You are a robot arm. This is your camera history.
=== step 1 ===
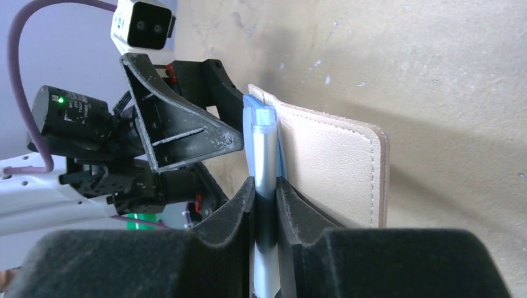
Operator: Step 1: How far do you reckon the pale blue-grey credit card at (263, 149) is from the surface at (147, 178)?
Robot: ~378 mm
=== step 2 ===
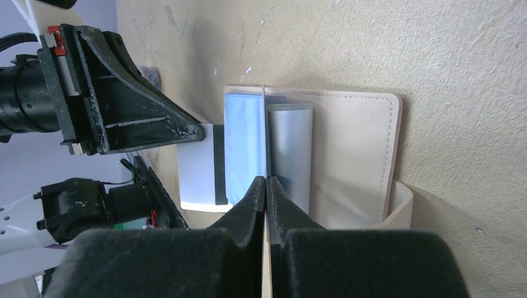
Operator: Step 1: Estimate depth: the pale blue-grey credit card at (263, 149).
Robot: ~117 mm
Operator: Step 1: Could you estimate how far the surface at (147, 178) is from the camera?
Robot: ~437 mm
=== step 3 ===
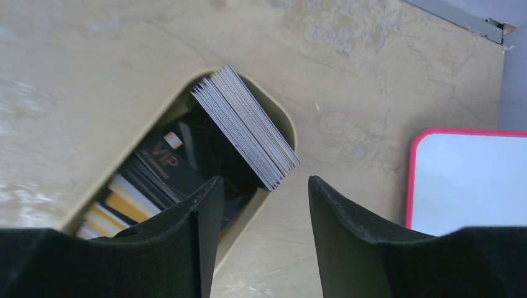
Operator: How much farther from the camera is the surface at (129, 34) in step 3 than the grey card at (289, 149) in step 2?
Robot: 52 mm
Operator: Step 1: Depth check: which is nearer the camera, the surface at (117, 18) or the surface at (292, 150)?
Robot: the surface at (292, 150)
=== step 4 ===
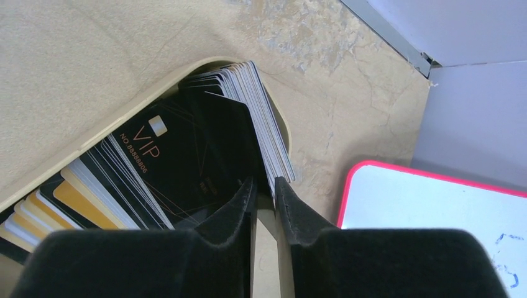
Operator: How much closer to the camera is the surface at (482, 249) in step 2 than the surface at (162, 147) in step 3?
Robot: 88 mm
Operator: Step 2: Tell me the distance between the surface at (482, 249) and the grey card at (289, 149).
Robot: ~98 mm
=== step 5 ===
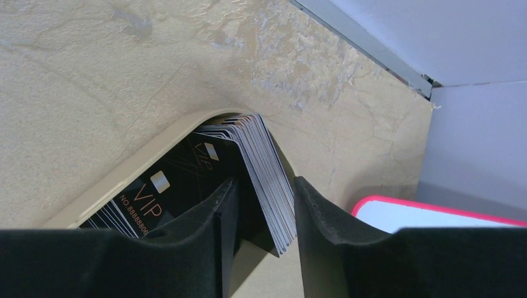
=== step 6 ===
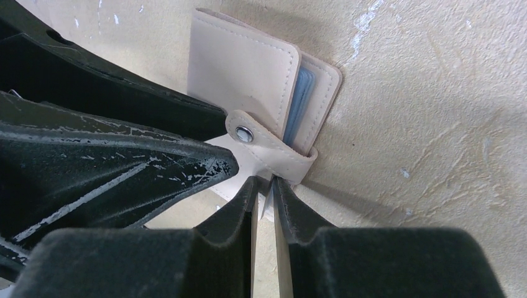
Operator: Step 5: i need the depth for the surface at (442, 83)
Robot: ~409 mm
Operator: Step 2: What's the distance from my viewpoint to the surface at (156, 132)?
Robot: ~235 mm
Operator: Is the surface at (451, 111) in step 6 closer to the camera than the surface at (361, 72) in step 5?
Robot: yes
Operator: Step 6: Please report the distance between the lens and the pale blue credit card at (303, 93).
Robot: ~127 mm
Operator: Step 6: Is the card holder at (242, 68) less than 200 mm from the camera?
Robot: yes
